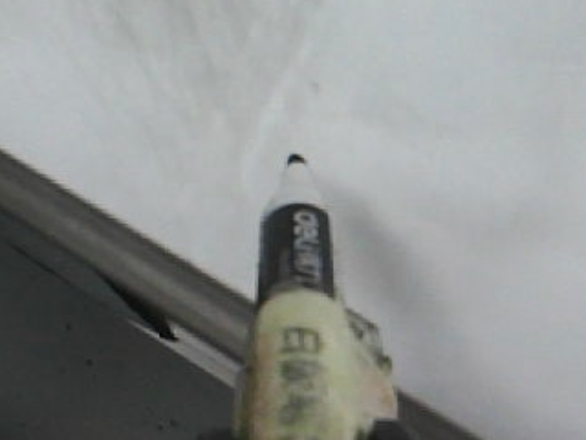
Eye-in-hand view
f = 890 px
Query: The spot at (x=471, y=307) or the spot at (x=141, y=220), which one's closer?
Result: the spot at (x=471, y=307)
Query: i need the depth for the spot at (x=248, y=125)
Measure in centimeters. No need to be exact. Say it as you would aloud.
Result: twenty-four centimetres
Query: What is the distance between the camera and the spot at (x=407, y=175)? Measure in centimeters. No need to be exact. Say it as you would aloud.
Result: twenty-two centimetres
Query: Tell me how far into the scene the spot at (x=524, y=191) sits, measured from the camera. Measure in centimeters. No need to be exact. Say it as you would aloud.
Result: twenty-one centimetres
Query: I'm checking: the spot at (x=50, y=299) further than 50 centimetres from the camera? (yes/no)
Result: yes
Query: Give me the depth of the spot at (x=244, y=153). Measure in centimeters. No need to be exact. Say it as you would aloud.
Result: twenty-five centimetres
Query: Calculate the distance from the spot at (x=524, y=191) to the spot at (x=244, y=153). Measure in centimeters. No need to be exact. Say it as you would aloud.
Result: eight centimetres
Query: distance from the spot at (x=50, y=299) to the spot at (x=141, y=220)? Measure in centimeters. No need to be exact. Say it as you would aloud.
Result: one hundred one centimetres
